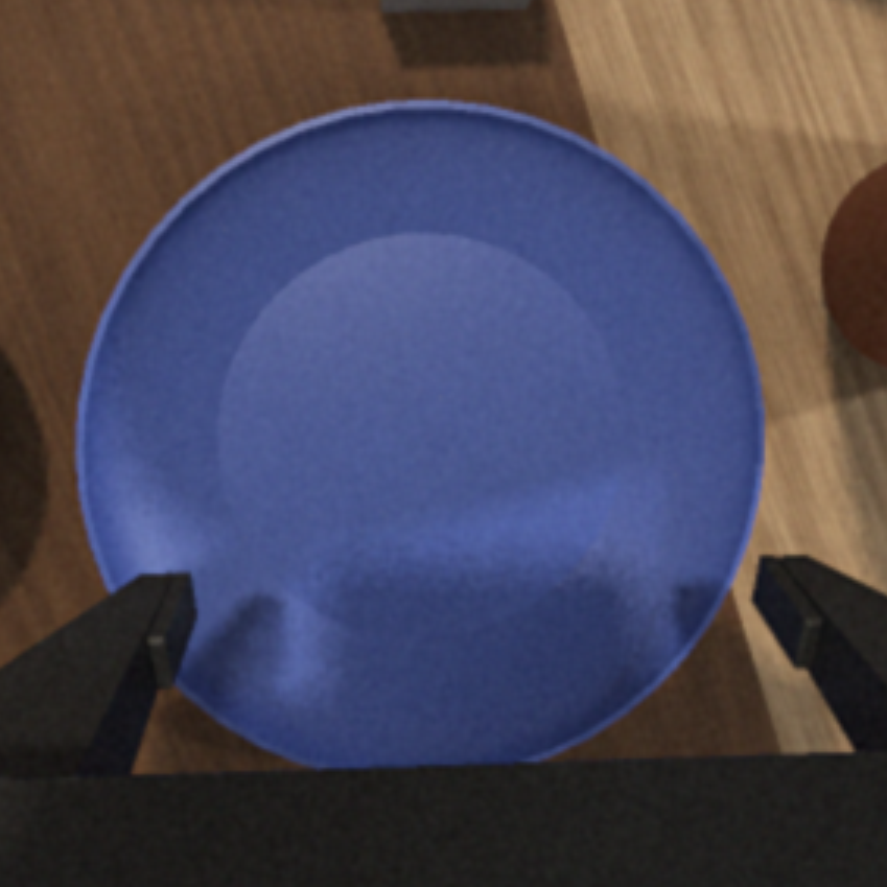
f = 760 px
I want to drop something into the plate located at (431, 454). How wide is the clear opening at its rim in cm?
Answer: 14
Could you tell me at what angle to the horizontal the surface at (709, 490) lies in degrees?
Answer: 38
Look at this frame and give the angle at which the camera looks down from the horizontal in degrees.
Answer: 78
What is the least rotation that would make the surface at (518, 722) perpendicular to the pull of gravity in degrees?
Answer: 42
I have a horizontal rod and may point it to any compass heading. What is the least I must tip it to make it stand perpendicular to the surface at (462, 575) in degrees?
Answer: 90
